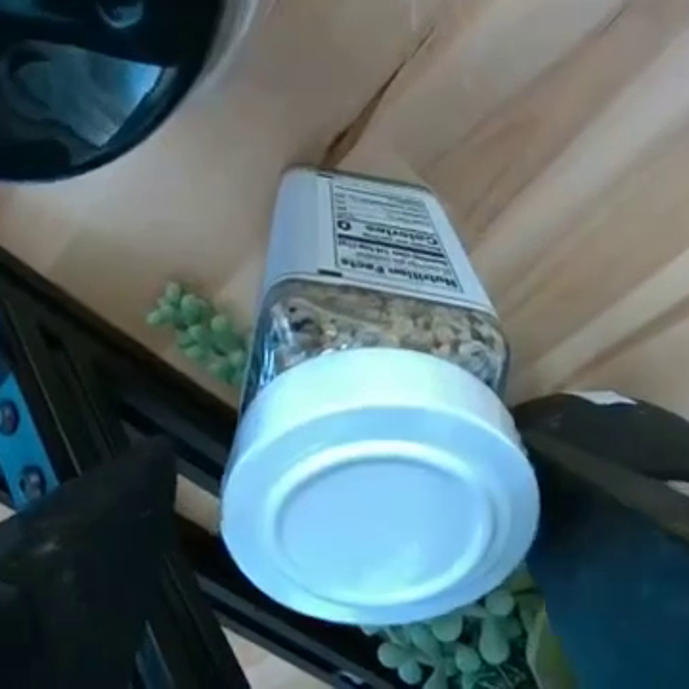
Question: how much left or right till im lined up with the white cap @ (x=377, y=525)
Answer: right by 0.5 cm

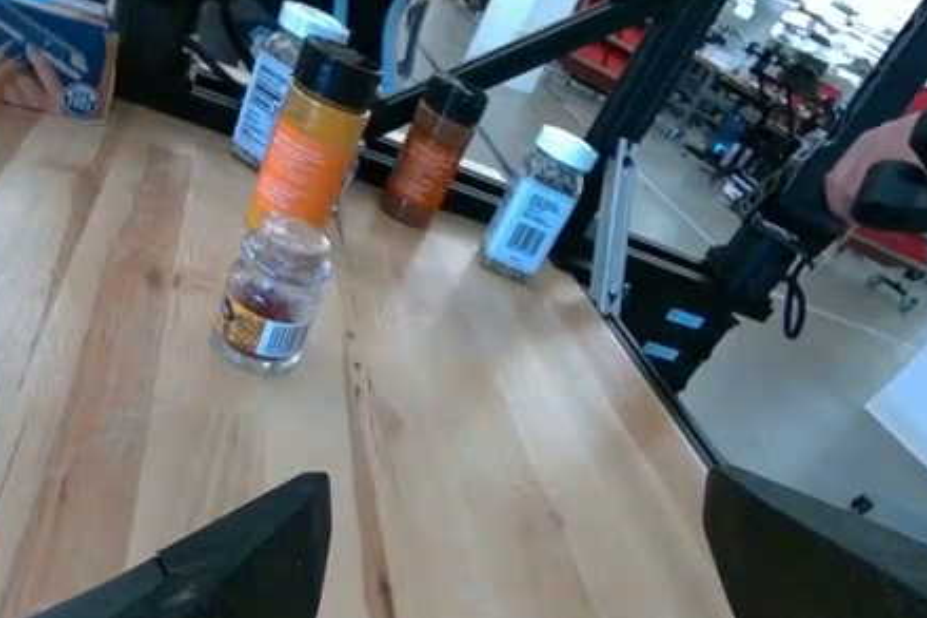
Question: how much left or right till im lined up with the orange-filled bottle @ (x=323, y=119)
Answer: left by 7.8 cm

